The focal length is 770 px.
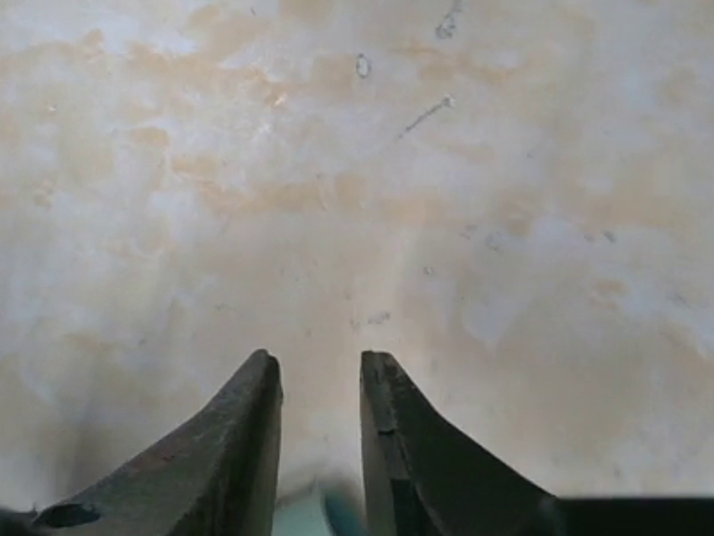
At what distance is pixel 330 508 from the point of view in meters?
0.23

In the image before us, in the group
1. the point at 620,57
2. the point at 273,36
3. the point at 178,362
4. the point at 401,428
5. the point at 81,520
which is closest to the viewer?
the point at 81,520

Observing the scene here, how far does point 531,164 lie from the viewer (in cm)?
19.6

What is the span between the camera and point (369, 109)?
8.19 inches

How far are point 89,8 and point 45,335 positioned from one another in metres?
0.10

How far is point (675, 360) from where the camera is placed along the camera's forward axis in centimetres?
19.1

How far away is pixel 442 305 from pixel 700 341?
2.53 inches

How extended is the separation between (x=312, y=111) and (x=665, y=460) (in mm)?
130

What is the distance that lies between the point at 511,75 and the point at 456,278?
0.178 feet

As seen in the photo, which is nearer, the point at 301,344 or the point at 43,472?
the point at 301,344

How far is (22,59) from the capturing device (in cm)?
24.2

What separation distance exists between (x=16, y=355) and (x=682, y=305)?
205 mm

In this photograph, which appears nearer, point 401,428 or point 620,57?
point 401,428

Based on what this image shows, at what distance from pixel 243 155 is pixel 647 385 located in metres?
0.12

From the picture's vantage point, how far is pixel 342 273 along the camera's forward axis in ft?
0.71

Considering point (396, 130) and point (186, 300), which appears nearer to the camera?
point (396, 130)

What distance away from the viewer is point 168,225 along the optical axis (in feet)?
0.76

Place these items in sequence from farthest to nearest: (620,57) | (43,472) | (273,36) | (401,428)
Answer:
(43,472) → (273,36) → (620,57) → (401,428)

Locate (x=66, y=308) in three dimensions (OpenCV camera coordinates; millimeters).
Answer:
(-94, 13, 247)

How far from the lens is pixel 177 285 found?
9.17 inches

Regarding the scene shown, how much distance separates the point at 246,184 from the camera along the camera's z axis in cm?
22.2

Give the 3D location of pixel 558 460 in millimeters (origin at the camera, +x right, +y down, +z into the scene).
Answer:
(53, 50, 203)

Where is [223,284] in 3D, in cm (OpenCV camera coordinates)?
(-4.0, 0.5, 22.8)
